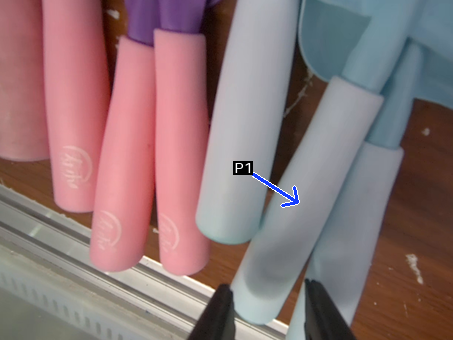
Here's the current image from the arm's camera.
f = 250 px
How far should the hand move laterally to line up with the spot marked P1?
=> Right by 1.5 centimetres.
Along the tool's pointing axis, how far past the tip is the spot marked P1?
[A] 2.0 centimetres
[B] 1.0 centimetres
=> [B]
